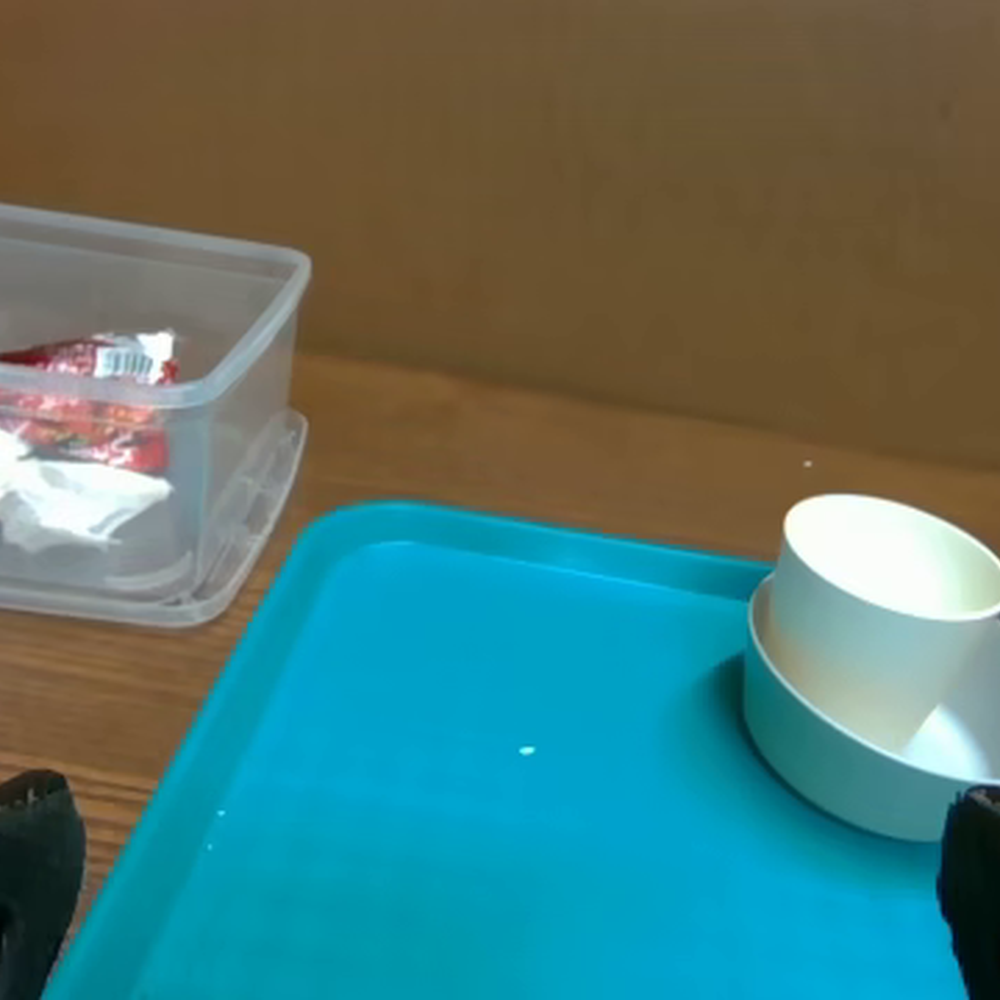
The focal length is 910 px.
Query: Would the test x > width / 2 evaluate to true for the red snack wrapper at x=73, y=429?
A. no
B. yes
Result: A.
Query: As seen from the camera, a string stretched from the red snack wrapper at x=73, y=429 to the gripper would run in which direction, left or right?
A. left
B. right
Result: B.
